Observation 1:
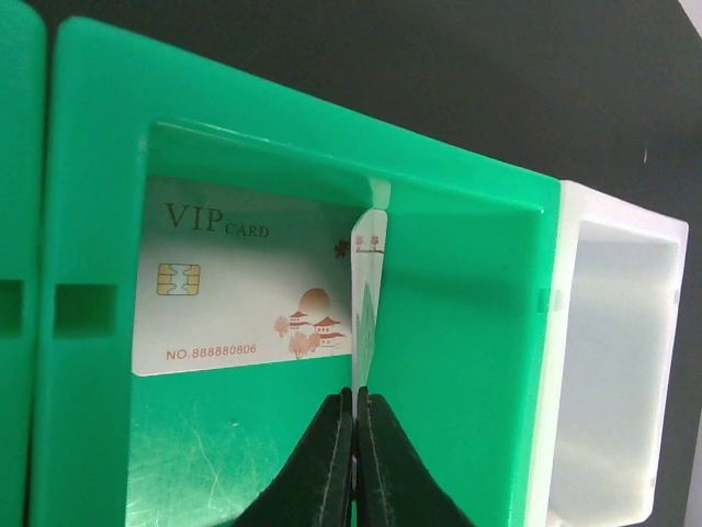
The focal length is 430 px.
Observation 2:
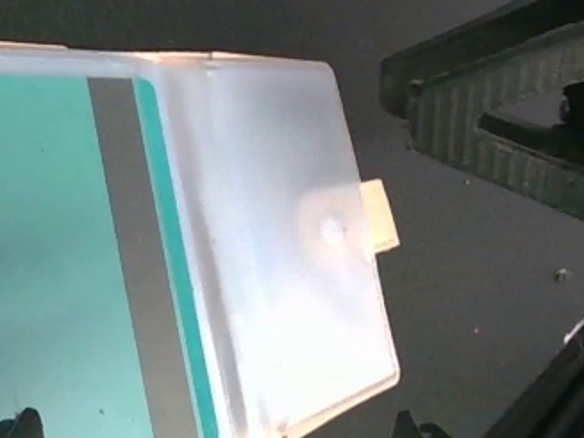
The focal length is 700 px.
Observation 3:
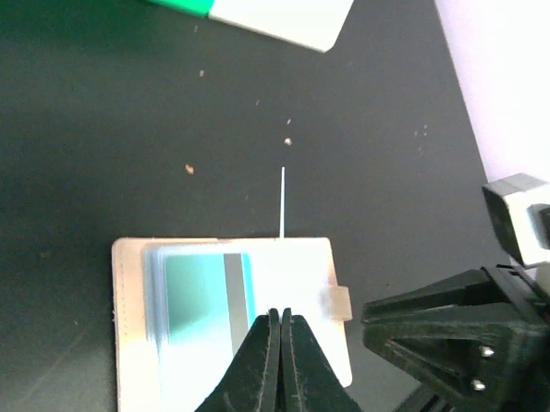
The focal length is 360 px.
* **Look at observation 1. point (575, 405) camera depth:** 22.3 cm
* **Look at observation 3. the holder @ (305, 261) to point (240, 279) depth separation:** 4.4 cm
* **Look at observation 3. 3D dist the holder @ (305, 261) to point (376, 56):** 29.4 cm
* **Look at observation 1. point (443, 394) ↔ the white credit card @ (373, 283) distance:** 4.6 cm
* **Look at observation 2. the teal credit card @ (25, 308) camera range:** 12.8 cm
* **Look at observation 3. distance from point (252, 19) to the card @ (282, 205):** 12.4 cm
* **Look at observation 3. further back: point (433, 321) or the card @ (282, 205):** the card @ (282, 205)
